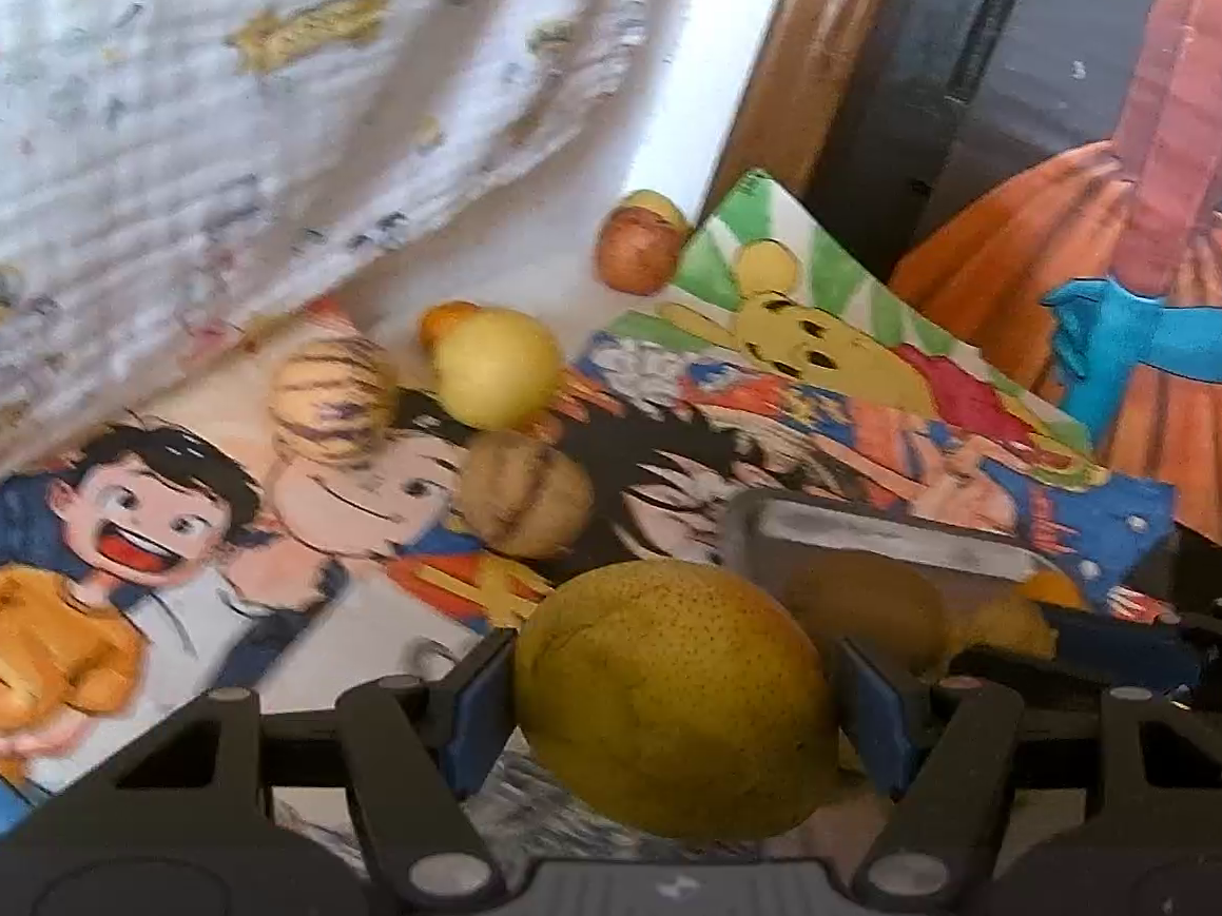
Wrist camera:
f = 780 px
If an object at the centre and the striped melon were listed from left to right, would the striped melon be listed after or before the centre object? -> Before
Does dragging the brown fruit at (869, 607) leftward take it away from the middle of the image? -> No
From the camera's view, which side of the brown fruit at (869, 607) faces away from the lemon, right or left, so a sideways reach there won't hit the lemon? -> Right
Which object has less sideways clearance from the picture's right border, the striped melon or the apple? -> The apple
Moving sideways, through which edge could the printed cloth at (147, 43) leave the frame after the shorter trip: right or left? -> Left
